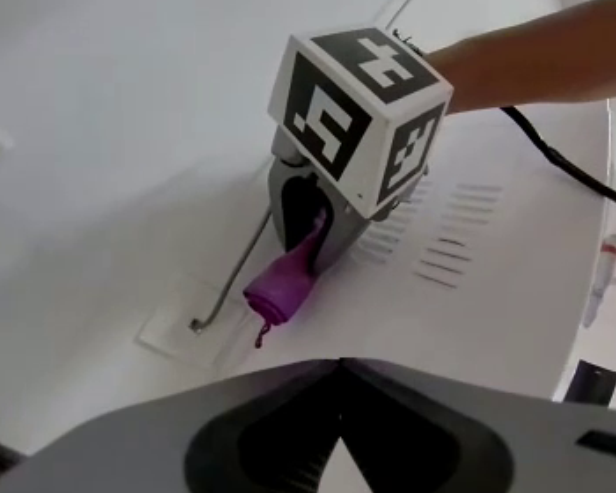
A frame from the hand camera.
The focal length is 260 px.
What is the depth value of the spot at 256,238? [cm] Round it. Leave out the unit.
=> 30
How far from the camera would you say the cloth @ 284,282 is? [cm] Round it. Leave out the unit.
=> 23
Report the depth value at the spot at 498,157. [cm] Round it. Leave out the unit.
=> 24
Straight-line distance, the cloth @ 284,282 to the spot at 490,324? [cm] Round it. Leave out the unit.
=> 17
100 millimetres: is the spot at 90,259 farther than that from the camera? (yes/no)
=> yes
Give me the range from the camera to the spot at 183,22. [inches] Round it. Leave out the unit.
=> 8
